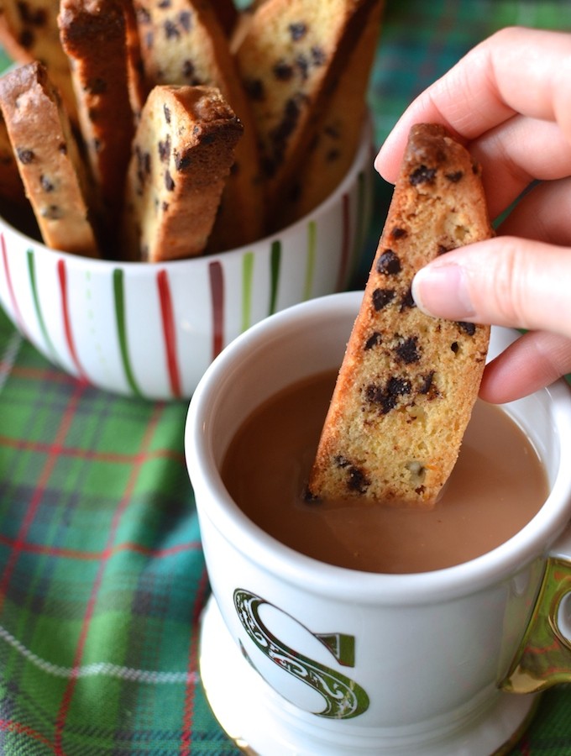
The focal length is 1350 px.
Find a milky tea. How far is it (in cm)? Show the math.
Position in the image: (370, 527)
Opposite edges: (222, 472), (539, 507)
Apparent span = sqrt((539 - 222)**2 + (507 - 472)**2) = 319 px
Real span ~ 7.8 cm
Distance from the camera = focal length * real span / apparent span = 1350 * 7.8 / 319 = 33.0 cm
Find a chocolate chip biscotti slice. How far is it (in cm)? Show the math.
Position in the image: (406, 343)
Opposite edges: (379, 501), (447, 134)
Apparent span = sqrt((447 - 379)**2 + (501 - 134)**2) = 373 px
Real span ~ 8.6 cm
Distance from the camera = focal length * real span / apparent span = 1350 * 8.6 / 373 = 31.1 cm
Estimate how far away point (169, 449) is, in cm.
42.3
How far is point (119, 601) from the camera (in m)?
0.383
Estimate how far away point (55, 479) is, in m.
0.420
